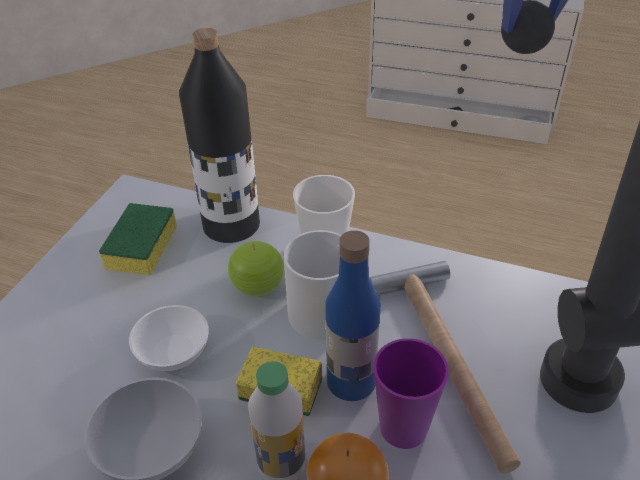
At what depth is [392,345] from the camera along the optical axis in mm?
730

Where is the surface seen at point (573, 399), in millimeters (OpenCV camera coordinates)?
(289, 182, 777)

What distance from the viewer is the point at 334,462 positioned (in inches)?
26.27

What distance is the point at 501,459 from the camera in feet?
2.378

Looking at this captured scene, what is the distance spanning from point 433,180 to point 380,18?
2.252ft

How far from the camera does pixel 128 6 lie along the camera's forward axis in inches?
126.70

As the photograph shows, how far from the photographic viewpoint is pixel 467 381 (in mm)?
795

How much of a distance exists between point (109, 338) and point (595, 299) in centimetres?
59.1

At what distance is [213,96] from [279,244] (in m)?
0.254

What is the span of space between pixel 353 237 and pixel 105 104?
264.1cm

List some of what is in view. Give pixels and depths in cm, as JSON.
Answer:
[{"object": "mug", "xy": [308, 291], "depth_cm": 82.0}, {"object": "bottle", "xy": [277, 424], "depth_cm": 65.5}]

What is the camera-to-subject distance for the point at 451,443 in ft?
2.508

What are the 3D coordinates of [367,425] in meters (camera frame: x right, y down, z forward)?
(0.055, 0.213, 0.783)

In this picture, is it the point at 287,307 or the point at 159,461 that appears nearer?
the point at 159,461

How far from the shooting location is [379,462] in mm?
677

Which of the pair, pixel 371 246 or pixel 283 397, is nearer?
pixel 283 397

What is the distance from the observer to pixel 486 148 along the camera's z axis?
2.747 m
